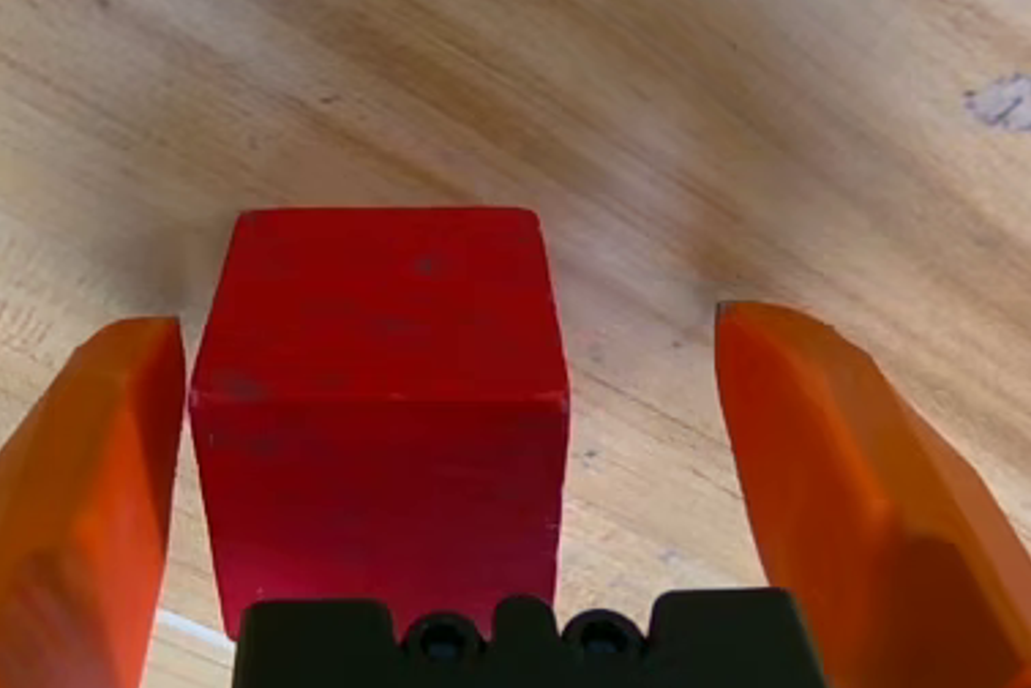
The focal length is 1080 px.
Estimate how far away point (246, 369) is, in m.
0.112
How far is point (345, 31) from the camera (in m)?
0.130
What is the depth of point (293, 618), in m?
0.079
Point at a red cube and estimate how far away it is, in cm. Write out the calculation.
Location: (380, 405)
Endpoints: (192, 425), (568, 409)
Apparent size = sqrt((568 - 192)**2 + (425 - 409)**2) = 376 px
Real size ~ 3.8 cm
Depth = focal length * real size / apparent size = 1080 * 3.8 / 376 = 10.9 cm
